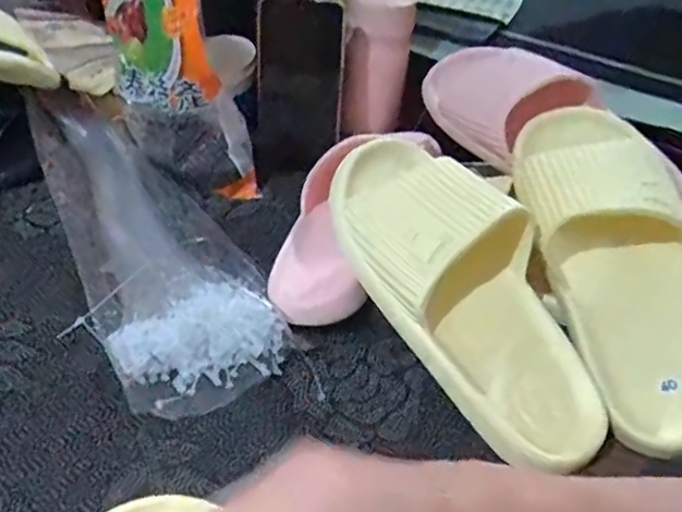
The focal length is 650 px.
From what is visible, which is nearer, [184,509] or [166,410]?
[184,509]

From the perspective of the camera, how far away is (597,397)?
0.424 metres

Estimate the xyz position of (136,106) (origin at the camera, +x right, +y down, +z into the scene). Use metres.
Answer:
(-0.182, -0.134, 0.578)

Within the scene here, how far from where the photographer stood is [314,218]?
1.694 feet

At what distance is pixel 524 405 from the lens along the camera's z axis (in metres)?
0.415

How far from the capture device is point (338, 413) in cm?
43.4

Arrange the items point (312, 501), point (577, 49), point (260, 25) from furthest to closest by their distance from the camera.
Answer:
point (577, 49) → point (260, 25) → point (312, 501)

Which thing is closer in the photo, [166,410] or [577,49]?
[166,410]

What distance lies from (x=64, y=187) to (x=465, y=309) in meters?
0.373

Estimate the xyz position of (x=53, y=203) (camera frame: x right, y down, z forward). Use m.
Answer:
(-0.253, -0.047, 0.572)

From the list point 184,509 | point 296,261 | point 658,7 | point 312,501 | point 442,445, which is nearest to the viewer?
point 312,501

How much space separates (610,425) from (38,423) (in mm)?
366

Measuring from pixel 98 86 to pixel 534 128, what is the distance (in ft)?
1.378

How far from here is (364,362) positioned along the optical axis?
1.520 ft

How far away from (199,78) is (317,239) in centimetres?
16.7

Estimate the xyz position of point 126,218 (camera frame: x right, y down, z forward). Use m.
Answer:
(-0.185, -0.033, 0.561)

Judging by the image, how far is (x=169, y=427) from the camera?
0.413 metres

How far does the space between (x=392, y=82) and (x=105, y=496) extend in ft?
1.518

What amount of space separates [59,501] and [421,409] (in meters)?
0.230

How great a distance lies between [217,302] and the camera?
1.522 ft

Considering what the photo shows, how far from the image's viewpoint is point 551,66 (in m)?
0.574

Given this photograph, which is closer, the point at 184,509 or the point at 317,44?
the point at 184,509

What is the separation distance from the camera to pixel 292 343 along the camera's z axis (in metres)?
0.460
